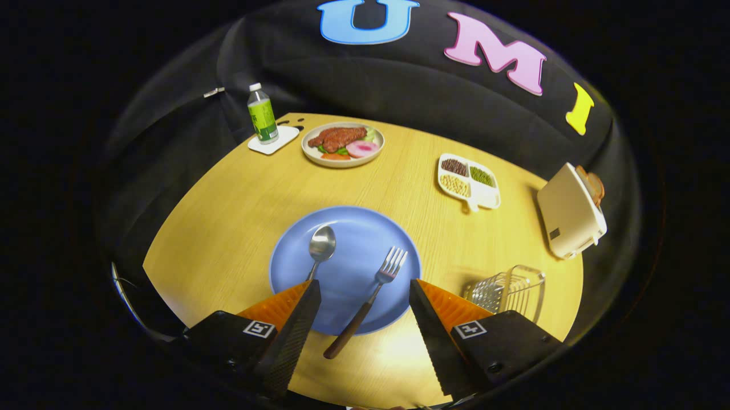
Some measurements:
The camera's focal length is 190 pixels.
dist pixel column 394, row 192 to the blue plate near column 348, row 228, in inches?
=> 4.8
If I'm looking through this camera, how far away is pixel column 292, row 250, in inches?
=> 9.4
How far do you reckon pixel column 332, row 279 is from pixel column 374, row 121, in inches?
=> 22.4
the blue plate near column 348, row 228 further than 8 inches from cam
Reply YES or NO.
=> YES
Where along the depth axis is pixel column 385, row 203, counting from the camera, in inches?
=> 12.5
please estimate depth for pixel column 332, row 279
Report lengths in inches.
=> 8.7
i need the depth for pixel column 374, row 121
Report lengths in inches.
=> 22.1
